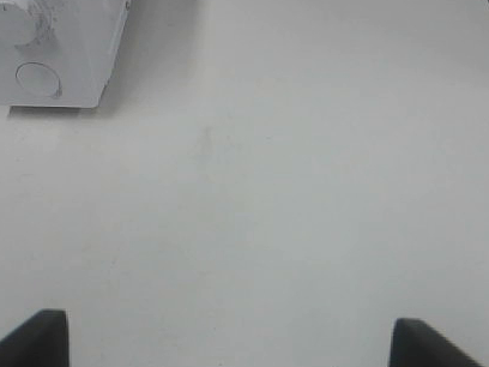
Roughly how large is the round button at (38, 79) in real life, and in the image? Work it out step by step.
Actual size: about 3.5 cm
Opposite edges: (17, 79), (59, 79)
Size in the image = 59 - 17 = 42 px
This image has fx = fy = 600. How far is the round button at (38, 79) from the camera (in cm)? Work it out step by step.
Depth = focal length * actual size / size in the image = 600 * 3.5 / 42 = 50.0 cm
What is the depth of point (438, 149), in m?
0.502
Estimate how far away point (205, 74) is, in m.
0.576
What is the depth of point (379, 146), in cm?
50.6
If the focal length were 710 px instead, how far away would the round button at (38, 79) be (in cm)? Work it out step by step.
Depth = focal length * actual size / size in the image = 710 * 3.5 / 42 = 59.2 cm
